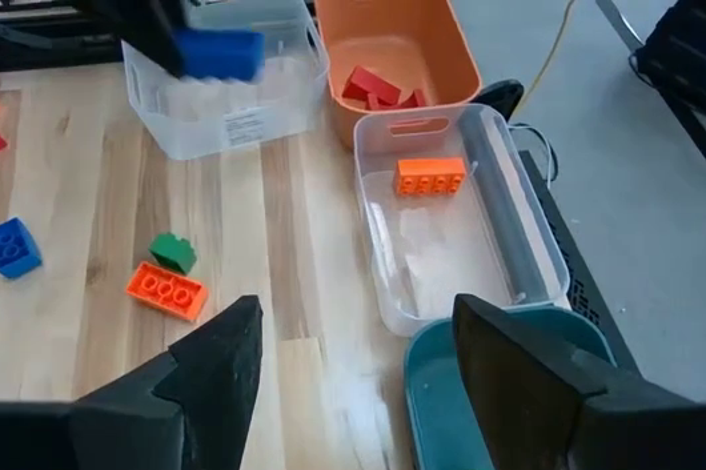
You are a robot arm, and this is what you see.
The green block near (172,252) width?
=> 0.041 m
